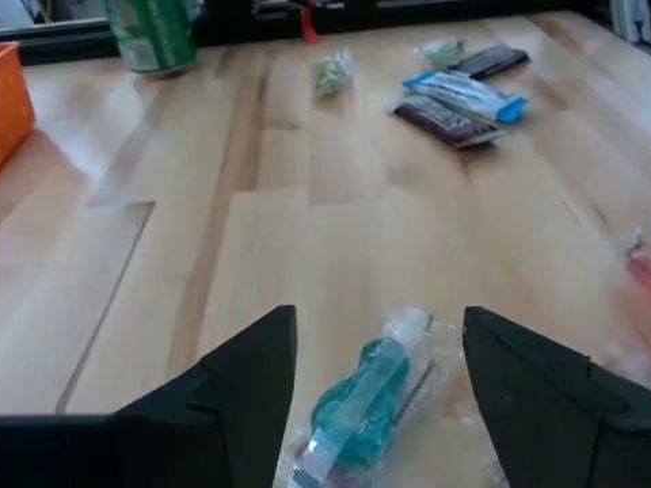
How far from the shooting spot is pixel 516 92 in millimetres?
310

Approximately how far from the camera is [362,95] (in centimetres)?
33.2

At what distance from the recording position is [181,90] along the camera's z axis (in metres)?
0.38

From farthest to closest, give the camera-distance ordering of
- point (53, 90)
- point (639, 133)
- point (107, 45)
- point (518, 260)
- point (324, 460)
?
point (107, 45)
point (53, 90)
point (639, 133)
point (518, 260)
point (324, 460)

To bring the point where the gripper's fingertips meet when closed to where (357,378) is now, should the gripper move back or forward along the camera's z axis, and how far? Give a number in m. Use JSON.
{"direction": "forward", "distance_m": 0.035}

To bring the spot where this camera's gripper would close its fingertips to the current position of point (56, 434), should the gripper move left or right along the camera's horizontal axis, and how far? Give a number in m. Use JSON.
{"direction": "left", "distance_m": 0.036}

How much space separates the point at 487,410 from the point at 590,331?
9.1cm

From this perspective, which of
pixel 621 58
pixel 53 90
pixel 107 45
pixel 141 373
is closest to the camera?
pixel 141 373

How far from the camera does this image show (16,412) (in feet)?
0.52

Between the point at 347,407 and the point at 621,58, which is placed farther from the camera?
the point at 621,58

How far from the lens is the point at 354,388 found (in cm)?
14.1

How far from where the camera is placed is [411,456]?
131 millimetres

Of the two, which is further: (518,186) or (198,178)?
(198,178)

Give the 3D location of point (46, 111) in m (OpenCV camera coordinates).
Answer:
(-0.231, -0.110, 0.370)

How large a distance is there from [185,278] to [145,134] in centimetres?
16.4

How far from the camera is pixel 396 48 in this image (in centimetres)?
40.5

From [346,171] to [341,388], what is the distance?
14.3 centimetres

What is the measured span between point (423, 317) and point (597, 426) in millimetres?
112

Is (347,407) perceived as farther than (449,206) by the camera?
No

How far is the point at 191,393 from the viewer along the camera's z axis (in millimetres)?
64

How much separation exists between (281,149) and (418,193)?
0.322 ft

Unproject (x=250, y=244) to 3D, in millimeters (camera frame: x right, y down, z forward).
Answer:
(-36, 0, 215)

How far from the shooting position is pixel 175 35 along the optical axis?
0.39 meters

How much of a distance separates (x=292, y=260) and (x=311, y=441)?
0.09 metres

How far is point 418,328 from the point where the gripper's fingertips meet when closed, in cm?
6.2

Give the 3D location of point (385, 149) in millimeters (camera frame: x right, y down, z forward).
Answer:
(37, -58, 269)

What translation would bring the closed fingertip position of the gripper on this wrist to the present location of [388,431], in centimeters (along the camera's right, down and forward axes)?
(0.5, 3.8, 2.6)
